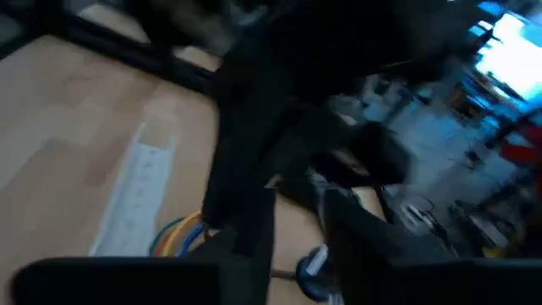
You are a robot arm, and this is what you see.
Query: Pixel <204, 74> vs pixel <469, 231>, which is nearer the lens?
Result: pixel <204, 74>
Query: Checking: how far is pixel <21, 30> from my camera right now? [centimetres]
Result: 45.8
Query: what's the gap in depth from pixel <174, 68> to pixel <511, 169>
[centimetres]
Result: 245.1
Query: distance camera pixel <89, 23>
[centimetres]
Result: 52.9
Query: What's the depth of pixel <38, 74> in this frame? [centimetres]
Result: 42.0
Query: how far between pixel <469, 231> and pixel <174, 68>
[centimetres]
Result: 267.5
